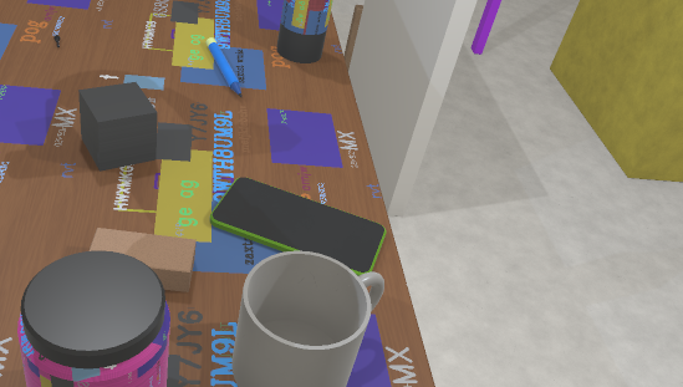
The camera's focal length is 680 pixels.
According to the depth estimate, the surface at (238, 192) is 64 centimetres from the camera.
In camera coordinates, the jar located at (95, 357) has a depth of 35 centimetres.
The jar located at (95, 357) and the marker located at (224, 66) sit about 51 centimetres from each other.
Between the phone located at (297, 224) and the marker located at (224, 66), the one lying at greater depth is the marker.
